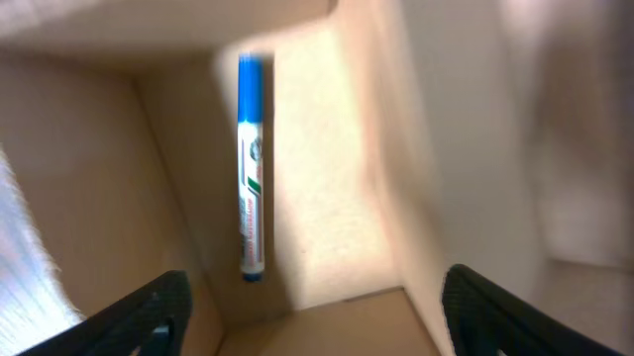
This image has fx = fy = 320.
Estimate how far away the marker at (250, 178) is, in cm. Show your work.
Physical size ≈ 14.6 cm
Endpoints: (250, 54), (251, 281)
Size in the image = √((251 - 250)² + (281 - 54)²) = 227 px
Depth = focal length × physical size / size in the image = 320 × 14.6 / 227 = 20.6 cm
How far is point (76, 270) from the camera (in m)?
0.130
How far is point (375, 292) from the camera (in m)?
0.226
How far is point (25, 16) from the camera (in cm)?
11.0
